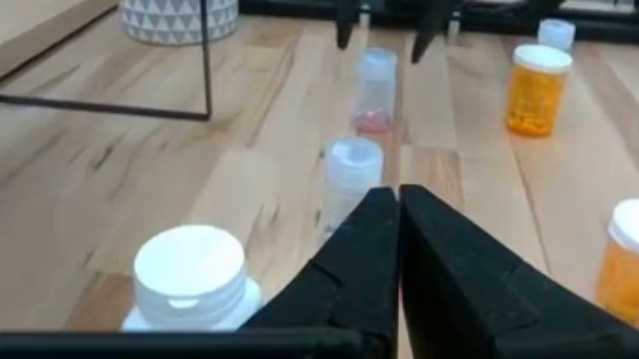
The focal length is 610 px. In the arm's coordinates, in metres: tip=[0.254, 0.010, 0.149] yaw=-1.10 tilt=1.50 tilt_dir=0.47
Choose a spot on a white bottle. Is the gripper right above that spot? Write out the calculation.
White bottle: pixel (198, 294)
Going straight down, the gripper lands: below the picture
Gap right in the picture ≈ -0.054 m
Gap up in the picture ≈ 0.067 m
Picture right, in the arm's axes = (cos(yaw), sin(yaw)) = (cos(-1.10), sin(-1.10)) = (0.454, -0.891)
Picture up, in the arm's axes = (-sin(yaw), cos(yaw)) = (0.891, 0.454)
Move = gap right × picture right + gap up × picture up = -0.054 × (0.454, -0.891) + 0.067 × (0.891, 0.454) = (0.035, 0.079) m
Target = tip + move = (0.254, 0.010) + (0.035, 0.079) = (0.289, 0.089) m
Distance to move = √(0.035² + 0.079²) = 0.086 m
Lined up (within 0.02 m)? 0.086 ≥ 0.02, so no
